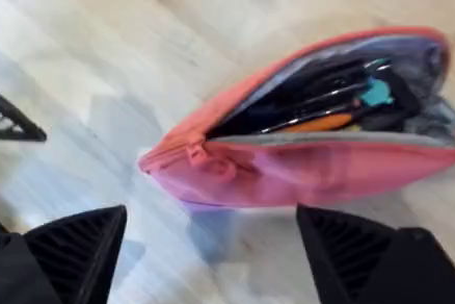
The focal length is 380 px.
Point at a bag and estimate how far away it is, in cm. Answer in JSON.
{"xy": [228, 162], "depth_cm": 25.5}
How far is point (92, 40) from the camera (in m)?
0.368
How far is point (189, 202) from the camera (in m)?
0.322
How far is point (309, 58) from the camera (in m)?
0.225
